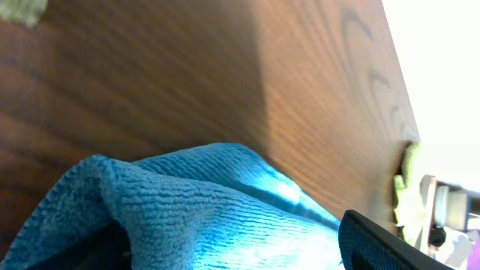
How far must the jaws travel forward to reach the level of the yellow-green cloth @ (22, 14) in cm? Digits only. -> 0.8
tell me up or down in the wrist image to point at the yellow-green cloth @ (22, 14) -> up
Which way is the yellow-green cloth @ (22, 14) from the fingertips, left or right, and how far in cm? -> left by 6.3
